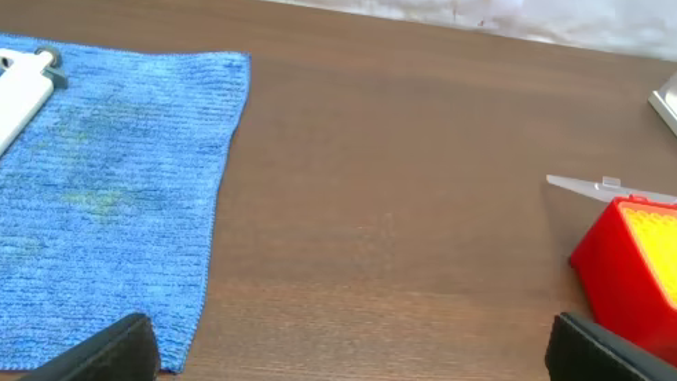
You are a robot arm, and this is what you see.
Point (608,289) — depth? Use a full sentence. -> Looking through the camera, point (608,289) is about 27 centimeters away.
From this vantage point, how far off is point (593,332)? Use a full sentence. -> Along the camera's viewing axis, point (593,332) is 8 centimeters out.
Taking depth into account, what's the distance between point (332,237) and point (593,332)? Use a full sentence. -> Point (332,237) and point (593,332) sit about 23 centimeters from each other.
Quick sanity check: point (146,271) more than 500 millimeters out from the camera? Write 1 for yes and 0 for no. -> 0
